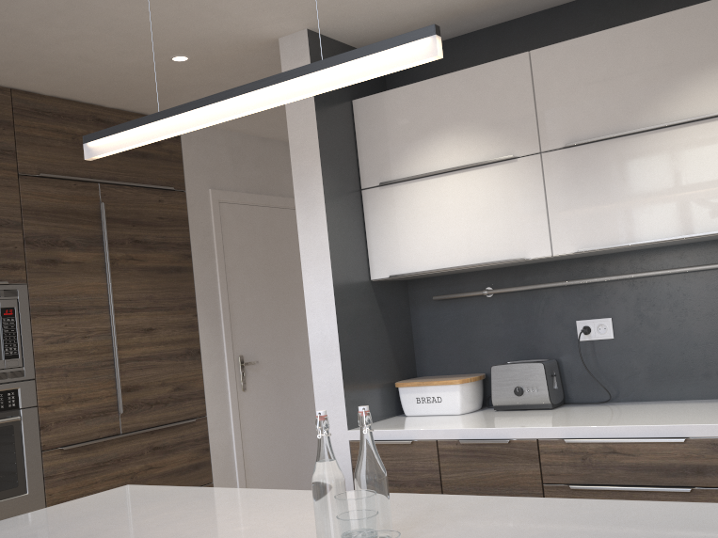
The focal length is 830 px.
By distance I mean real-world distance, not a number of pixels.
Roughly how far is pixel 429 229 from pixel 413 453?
92cm

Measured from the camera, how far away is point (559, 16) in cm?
348

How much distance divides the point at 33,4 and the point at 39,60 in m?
0.60

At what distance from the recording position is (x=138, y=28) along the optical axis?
10.7 feet

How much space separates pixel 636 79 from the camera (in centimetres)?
299

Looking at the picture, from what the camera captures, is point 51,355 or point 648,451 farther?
point 51,355

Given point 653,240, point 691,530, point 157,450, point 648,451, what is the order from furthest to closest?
point 157,450 → point 653,240 → point 648,451 → point 691,530

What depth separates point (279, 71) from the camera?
3.97m

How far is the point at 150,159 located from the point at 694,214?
9.18 feet

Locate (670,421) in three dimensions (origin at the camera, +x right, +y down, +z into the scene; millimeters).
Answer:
(1020, 501, 2721)

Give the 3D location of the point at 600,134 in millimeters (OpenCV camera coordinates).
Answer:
(886, -495, 3063)

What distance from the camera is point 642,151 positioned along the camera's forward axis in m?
2.98

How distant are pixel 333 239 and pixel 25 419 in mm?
1588

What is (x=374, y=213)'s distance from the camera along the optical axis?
3.60 m

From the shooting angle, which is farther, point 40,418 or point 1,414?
point 1,414

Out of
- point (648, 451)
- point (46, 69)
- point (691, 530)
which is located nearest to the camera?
point (691, 530)

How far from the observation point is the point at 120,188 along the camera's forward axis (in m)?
4.27

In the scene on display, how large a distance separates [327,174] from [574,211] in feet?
3.30

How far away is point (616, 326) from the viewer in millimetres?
3348

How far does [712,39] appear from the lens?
2.85 metres

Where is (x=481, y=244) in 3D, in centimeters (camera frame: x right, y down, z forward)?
(49, -10, 333)

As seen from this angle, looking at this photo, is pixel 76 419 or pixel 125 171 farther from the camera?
pixel 125 171

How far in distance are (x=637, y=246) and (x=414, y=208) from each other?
91cm
